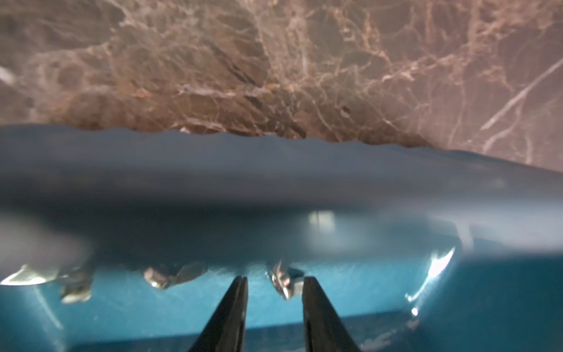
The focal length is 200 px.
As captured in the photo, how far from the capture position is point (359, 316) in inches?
5.17

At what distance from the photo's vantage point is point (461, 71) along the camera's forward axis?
7.7 centimetres

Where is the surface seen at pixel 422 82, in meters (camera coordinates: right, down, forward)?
(0.058, -0.034, 0.077)

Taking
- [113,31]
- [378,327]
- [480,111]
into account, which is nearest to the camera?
[113,31]

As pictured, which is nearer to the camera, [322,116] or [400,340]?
[322,116]

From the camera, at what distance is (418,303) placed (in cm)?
12.9

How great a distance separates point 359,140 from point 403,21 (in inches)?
1.56

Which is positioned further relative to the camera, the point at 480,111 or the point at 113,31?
the point at 480,111

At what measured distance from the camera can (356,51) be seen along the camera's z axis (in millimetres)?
69

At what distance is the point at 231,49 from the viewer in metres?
0.063

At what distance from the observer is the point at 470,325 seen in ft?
0.348

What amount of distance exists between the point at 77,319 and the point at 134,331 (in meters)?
0.028

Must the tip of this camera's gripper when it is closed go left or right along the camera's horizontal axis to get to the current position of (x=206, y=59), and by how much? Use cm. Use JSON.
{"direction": "left", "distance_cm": 2.2}

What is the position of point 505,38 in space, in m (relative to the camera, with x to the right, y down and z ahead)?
(0.088, -0.049, 0.075)

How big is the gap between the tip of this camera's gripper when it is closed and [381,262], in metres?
0.062

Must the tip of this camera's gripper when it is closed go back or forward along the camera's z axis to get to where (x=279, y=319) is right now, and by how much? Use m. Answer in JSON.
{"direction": "forward", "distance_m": 0.024}

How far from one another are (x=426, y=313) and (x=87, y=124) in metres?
0.198

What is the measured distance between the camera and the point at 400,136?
0.084 metres

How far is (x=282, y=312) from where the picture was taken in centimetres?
11.7

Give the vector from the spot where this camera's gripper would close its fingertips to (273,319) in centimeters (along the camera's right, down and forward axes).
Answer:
(-0.1, 3.1, 2.3)

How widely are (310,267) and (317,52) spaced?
0.302 ft

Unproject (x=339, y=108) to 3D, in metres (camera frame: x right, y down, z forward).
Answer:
(0.025, -0.024, 0.076)

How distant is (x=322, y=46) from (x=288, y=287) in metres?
0.105

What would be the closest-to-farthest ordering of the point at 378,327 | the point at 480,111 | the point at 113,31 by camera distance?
the point at 113,31
the point at 480,111
the point at 378,327

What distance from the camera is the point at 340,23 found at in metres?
0.065

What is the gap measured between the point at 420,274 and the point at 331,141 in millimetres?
102

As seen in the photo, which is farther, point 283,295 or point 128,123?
point 283,295
